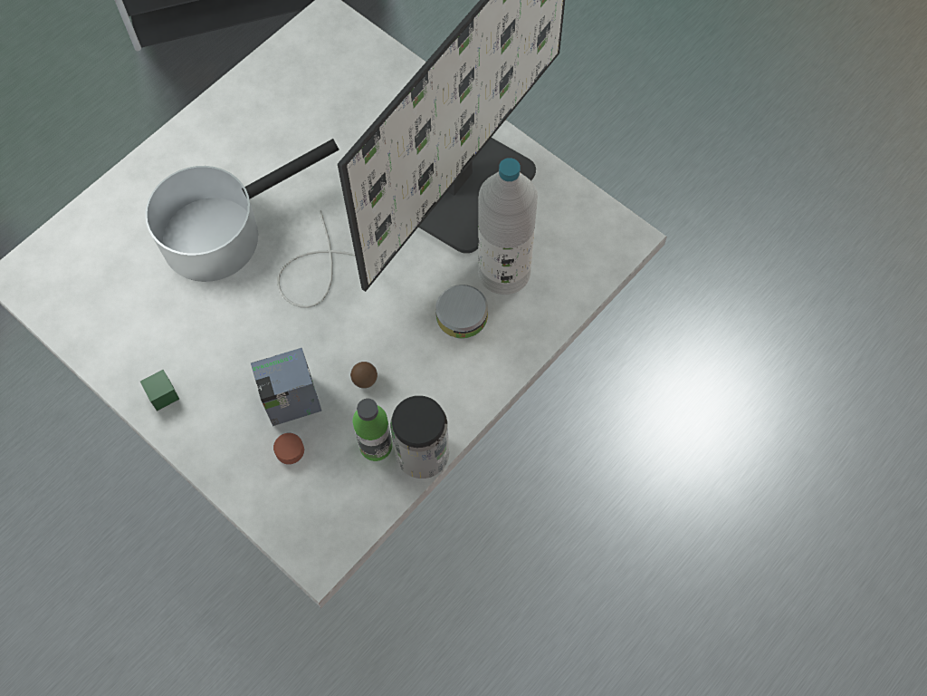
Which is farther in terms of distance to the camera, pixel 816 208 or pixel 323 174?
pixel 816 208

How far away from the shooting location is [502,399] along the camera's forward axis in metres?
1.802

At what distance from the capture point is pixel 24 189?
3069mm

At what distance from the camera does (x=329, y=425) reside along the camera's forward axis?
1786 mm

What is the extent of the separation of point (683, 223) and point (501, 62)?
1344 mm

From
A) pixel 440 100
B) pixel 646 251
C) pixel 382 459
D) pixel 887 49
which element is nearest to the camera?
pixel 440 100

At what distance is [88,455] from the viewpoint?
274.9 cm

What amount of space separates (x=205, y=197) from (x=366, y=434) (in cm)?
57.4

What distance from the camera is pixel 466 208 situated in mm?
1938

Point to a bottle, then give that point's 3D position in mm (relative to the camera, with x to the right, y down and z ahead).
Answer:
(506, 229), at (64, -176, 1689)

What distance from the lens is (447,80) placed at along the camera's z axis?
162.8cm

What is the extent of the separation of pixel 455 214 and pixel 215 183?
0.410 m

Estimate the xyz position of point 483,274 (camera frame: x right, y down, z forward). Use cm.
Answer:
(3.3, -12.1, 185.1)

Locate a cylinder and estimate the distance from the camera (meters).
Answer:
(289, 449), 1.748 meters

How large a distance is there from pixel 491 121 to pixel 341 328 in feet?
1.386

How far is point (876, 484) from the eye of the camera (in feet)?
8.857

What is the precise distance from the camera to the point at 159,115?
316.7 cm

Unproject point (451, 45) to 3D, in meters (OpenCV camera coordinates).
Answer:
(-0.017, -0.420, 1.574)

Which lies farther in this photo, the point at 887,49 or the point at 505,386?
the point at 887,49
